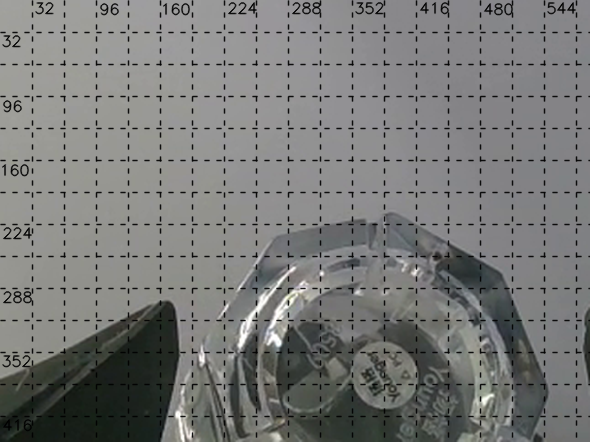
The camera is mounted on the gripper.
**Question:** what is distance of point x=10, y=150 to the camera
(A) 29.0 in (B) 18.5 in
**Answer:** (A) 29.0 in

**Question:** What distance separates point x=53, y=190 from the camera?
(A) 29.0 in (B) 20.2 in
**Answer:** (A) 29.0 in

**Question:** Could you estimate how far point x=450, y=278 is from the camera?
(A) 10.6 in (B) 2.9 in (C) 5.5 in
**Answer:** (C) 5.5 in

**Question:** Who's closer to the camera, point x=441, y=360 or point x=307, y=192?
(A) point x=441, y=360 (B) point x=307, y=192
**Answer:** (A) point x=441, y=360

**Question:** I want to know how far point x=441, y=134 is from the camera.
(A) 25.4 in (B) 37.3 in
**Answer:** (A) 25.4 in

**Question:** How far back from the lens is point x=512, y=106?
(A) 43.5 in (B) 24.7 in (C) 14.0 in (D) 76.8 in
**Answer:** (B) 24.7 in

